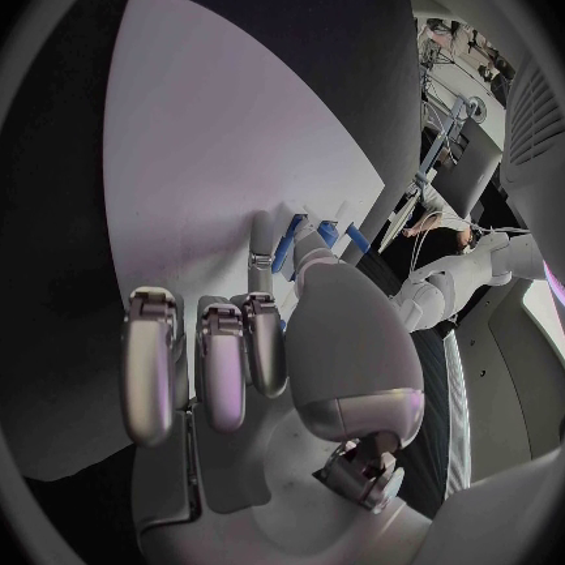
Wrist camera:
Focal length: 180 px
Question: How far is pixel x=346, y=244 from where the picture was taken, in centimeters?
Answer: 34.9 cm

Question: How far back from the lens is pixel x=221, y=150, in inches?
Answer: 2.9 in

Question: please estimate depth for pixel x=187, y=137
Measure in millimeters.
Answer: 59 mm

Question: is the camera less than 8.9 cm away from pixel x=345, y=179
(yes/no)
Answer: No

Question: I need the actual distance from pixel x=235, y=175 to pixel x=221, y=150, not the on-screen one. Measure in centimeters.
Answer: 1.6 cm

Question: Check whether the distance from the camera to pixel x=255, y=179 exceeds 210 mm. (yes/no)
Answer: No

